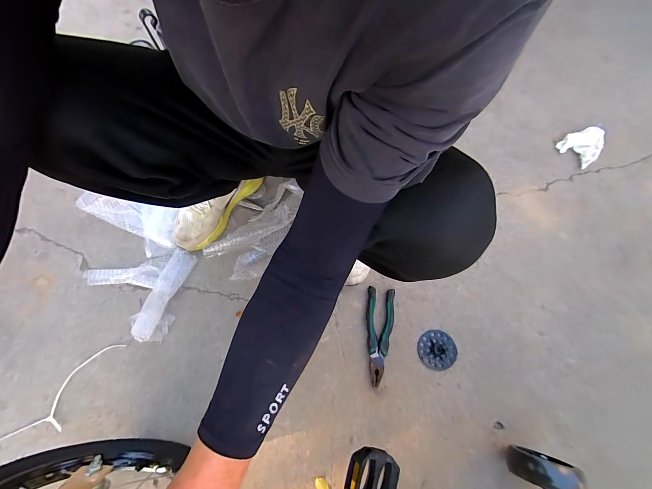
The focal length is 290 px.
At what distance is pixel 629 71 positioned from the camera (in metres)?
0.776

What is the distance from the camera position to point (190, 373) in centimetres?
57.5

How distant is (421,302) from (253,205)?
449 mm

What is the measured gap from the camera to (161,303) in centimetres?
59.8

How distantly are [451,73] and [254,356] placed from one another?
27.1 cm

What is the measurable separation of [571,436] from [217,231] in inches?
32.22

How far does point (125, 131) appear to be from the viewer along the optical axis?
286mm

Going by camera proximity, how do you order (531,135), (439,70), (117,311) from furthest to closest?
(531,135)
(117,311)
(439,70)

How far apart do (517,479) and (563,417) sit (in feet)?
0.472

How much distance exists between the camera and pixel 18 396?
55.3 cm

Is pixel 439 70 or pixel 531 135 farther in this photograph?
pixel 531 135

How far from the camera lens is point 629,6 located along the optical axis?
84.4cm

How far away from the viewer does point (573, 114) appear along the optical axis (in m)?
0.735

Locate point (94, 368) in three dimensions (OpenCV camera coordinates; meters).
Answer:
(-0.467, 0.251, 0.575)

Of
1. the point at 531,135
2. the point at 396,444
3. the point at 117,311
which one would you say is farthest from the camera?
the point at 531,135

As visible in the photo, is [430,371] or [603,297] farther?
[603,297]

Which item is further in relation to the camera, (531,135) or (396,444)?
(531,135)

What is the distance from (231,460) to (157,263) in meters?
0.501

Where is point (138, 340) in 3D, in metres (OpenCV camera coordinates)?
(-0.384, 0.197, 0.585)

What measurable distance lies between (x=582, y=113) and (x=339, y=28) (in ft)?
2.864

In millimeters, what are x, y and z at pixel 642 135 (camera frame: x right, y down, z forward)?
(697, -240, 627)

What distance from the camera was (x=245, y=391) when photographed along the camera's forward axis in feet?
0.844

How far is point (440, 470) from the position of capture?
0.514m
